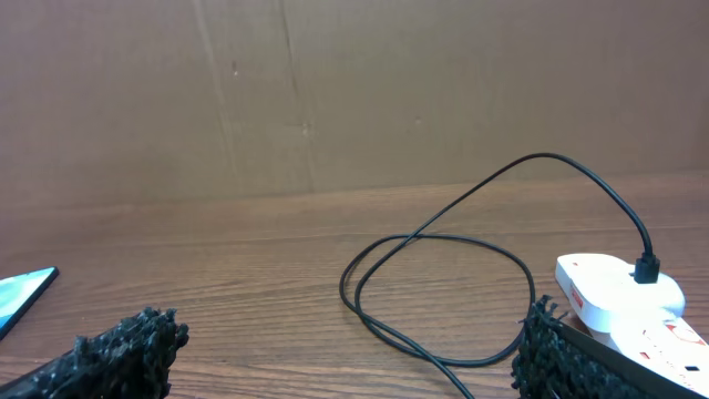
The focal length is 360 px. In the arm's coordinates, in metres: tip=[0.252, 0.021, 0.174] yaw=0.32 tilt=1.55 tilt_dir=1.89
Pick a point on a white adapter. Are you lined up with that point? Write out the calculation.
White adapter: at (628, 311)
Where the gripper would land, going straight down: below the image
Offset right in the image ≈ 0.189 m
Offset up in the image ≈ 0.132 m
Image right, in the arm's axes = (cos(yaw), sin(yaw)) = (cos(0.32), sin(0.32)) = (0.949, 0.315)
Image up, in the arm's axes = (-sin(yaw), cos(yaw)) = (-0.315, 0.949)
Move = offset right × image right + offset up × image up = 0.189 × (0.949, 0.315) + 0.132 × (-0.315, 0.949) = (0.138, 0.185) m
Target = tip + move = (0.252, 0.021) + (0.138, 0.185) = (0.390, 0.206) m
Length of the move = √(0.138² + 0.185²) = 0.231 m
Lined up (within 0.02 m)? 0.231 ≥ 0.02, so no
